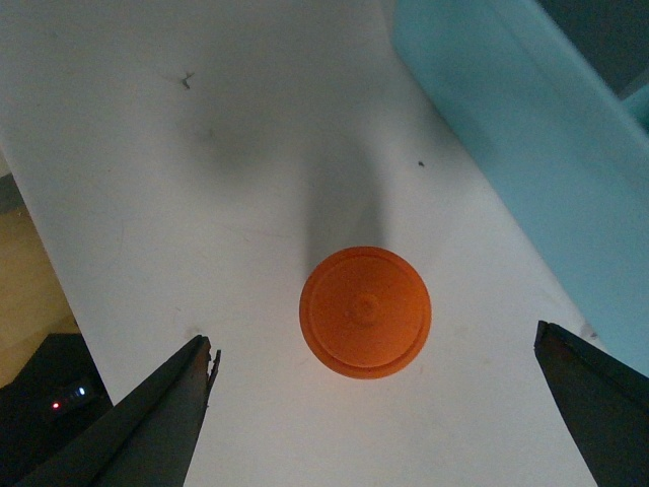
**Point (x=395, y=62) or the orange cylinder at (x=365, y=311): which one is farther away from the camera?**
point (x=395, y=62)

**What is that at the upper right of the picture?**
Part of a light blue bin or tray

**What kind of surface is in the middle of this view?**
It's a plain white surface, like a tabletop, with a few small dark specks and smudges on it.

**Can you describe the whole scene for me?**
A round orange object, like a cap or lid, sits on a white surface between two dark gripper fingers. A light blue container reaches in from the upper right. At the left edge there is a bit of wood-coloured floor and a dark object with small lights.

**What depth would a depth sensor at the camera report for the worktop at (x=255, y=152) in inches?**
9.1

